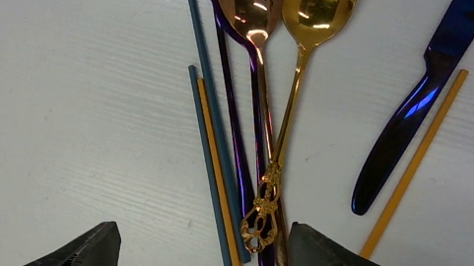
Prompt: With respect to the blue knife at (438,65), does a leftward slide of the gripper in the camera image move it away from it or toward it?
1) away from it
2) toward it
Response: 1) away from it

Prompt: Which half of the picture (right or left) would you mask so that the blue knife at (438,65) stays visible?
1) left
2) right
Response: 1) left

